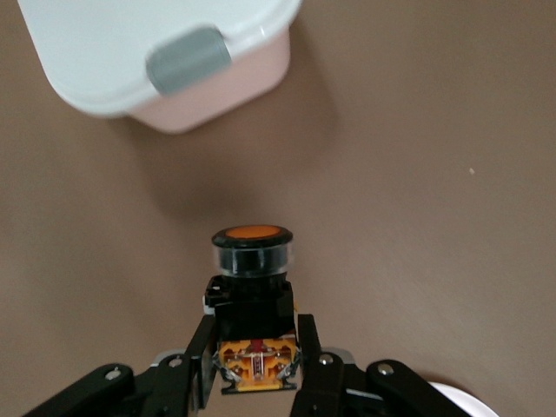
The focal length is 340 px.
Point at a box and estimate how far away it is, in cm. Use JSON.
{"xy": [130, 52], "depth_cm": 27.5}
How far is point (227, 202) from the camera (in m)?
0.409
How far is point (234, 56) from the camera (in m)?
0.275
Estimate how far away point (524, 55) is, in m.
0.381
